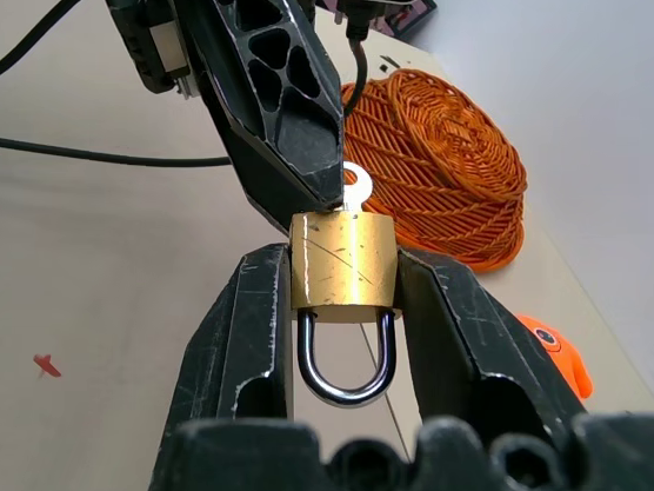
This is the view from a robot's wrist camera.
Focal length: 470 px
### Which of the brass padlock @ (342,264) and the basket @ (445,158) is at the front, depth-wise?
The brass padlock.

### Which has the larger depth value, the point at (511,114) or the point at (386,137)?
The point at (511,114).

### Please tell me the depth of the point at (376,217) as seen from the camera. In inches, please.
Approx. 4.3 inches.

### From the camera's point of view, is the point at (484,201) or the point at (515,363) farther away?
The point at (484,201).

